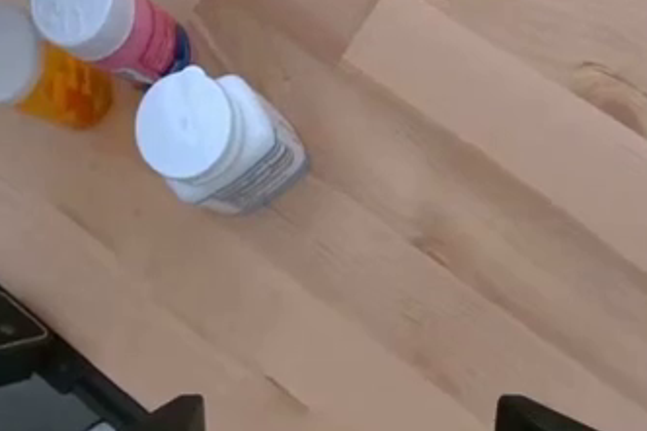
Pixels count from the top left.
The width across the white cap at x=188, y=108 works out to 39 mm.
